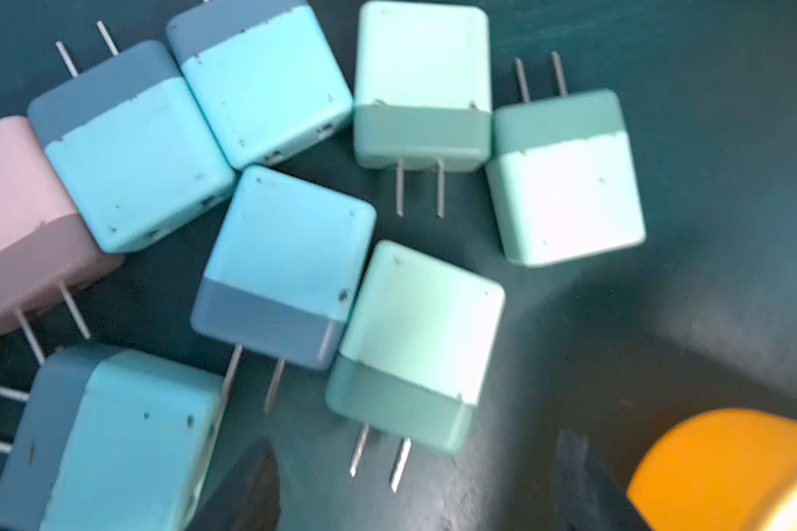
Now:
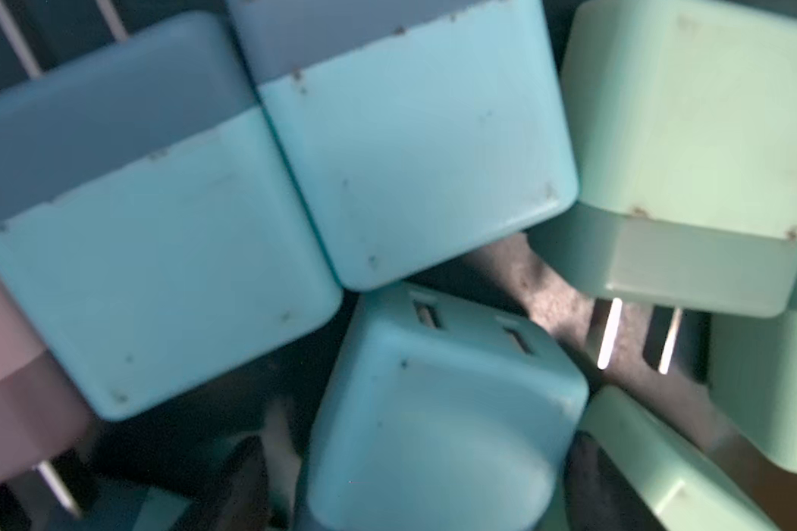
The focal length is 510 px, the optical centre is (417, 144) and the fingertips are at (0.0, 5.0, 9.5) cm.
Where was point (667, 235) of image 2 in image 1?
[400, 114]
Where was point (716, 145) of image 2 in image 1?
[416, 65]
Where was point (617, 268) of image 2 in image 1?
[375, 136]
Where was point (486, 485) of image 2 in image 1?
[310, 261]
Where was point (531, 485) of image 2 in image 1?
[339, 265]
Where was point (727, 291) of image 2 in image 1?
[445, 143]
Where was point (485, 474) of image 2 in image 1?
[309, 254]
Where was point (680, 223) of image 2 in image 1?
[405, 106]
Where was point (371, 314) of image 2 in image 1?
[245, 174]
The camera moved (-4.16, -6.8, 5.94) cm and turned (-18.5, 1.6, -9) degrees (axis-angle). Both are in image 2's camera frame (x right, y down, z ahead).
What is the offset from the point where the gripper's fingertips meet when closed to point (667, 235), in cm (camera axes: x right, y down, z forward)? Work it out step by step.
Same point in image 1: (400, 114)
Lens distortion: small
With the camera's turn undone = (400, 114) rotated by (18.5, -1.6, 9) degrees = (403, -64)
Parallax in y = -64 - 235 = -299 px
Pixels from centre = -64 - 144 = -208 px
Depth = (focal length * move down - pixels from centre * move ahead) / parallax = (510 * (-6.8) - (-208) * 5.94) / (-299) = (-3468 - (-1235.52)) / (-299) = -2232.48 / (-299) = 7.5 cm
Right of the camera = (x - centre x) * depth / focal length = (667 - 417) * 7.5 / 510 = 3.7 cm
Down from the camera = (y - centre y) * depth / focal length = (235 - 144) * 7.5 / 510 = 1.3 cm
From the fingertips = (right, down, depth) - fingertips = (3.7, 1.3, 7.5) - (0.0, 5.0, 9.5) = (3.7, -3.7, -2.0) cm
Between the fingers? no
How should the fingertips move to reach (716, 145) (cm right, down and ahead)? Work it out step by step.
Same point in image 1: (416, 65)
Lens distortion: small
With the camera's turn undone = (416, 65) rotated by (18.5, -1.6, 9) degrees = (429, -119)
Parallax in x = 429 - 716 = -287 px
Pixels from centre = 429 - 417 = 12 px
Depth = (focal length * move right - pixels from centre * move ahead) / parallax = (510 * (-4.16) - 12 * 5.94) / (-287) = (-2121.6 - 71.28) / (-287) = -2192.88 / (-287) = 7.6 cm
Right of the camera = (x - centre x) * depth / focal length = (716 - 417) * 7.6 / 510 = 4.5 cm
Down from the camera = (y - centre y) * depth / focal length = (145 - 144) * 7.6 / 510 = 0.0 cm
From the fingertips = (right, down, depth) - fingertips = (4.5, 0.0, 7.6) - (0.0, 5.0, 9.5) = (4.5, -5.0, -1.9) cm
Between the fingers? no
